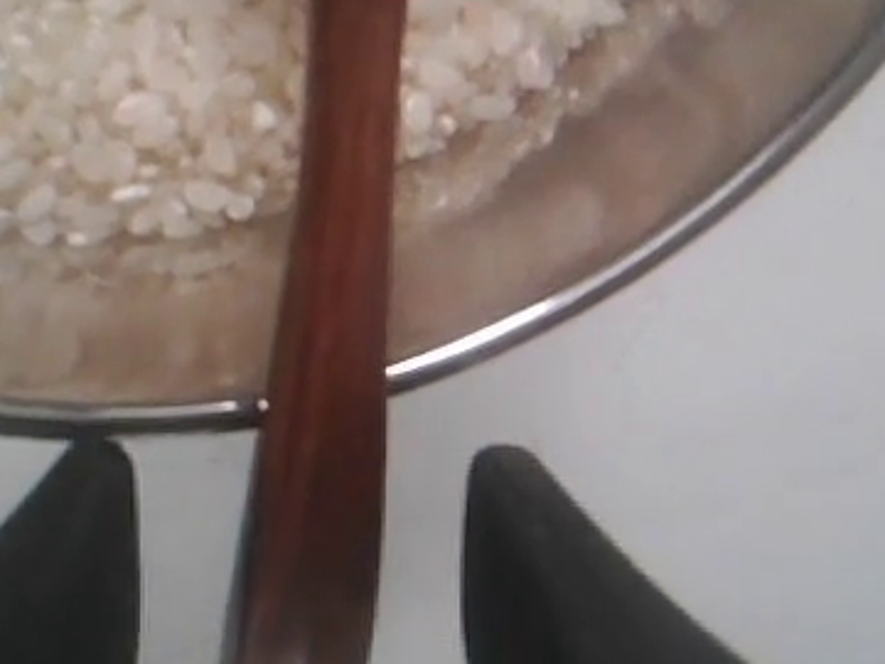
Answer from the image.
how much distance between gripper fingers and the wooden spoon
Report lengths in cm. The fingertips are 0.7cm from the wooden spoon.
